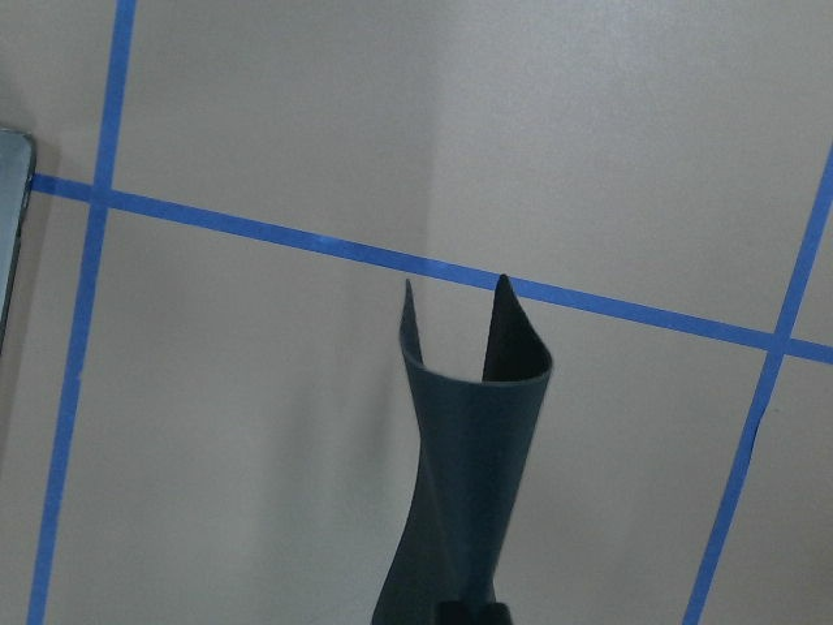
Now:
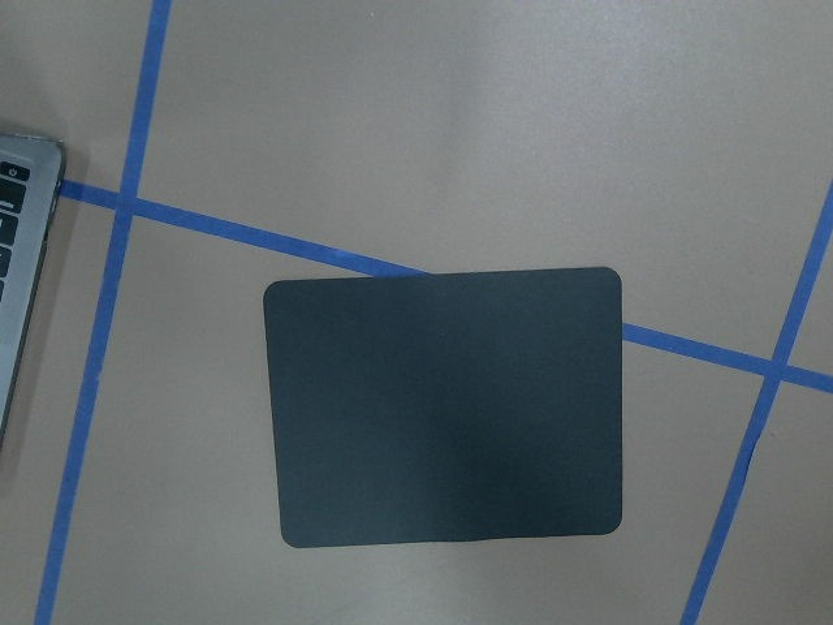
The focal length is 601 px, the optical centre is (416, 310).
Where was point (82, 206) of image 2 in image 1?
[55, 200]
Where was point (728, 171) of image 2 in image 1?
[723, 139]
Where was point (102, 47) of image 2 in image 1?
[68, 33]
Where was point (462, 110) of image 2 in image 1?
[445, 85]
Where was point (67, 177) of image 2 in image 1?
[38, 171]
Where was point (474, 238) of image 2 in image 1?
[462, 219]
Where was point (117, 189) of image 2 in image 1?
[91, 181]
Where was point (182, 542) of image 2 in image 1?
[175, 542]
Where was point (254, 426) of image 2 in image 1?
[243, 421]
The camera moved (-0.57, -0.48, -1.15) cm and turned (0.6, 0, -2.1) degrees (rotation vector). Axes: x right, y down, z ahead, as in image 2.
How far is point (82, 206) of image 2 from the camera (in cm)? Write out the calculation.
In image 1: (55, 200)
Lens distortion: small
Corrected for the turn = (55, 200) rotated by (-0.6, 0, 2.1) degrees = (60, 193)
Shift in x = 60 - 82 = -22 px
Pixels from centre = 60 - 416 = -356 px
Depth = (focal length * move right - pixels from centre * move ahead) / shift = (601 * (-0.57) - (-356) * (-1.15)) / (-22) = (-342.57 - 409.4) / (-22) = -751.97 / (-22) = 34.2 cm
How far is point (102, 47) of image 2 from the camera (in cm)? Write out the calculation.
In image 1: (68, 33)
Lens distortion: small
Corrected for the turn = (68, 33) rotated by (-0.6, 0, 2.1) degrees = (80, 28)
Shift in x = 80 - 102 = -22 px
Pixels from centre = 80 - 416 = -336 px
Depth = (focal length * move right - pixels from centre * move ahead) / shift = (601 * (-0.57) - (-336) * (-1.15)) / (-22) = (-342.57 - 386.4) / (-22) = -728.97 / (-22) = 33.1 cm
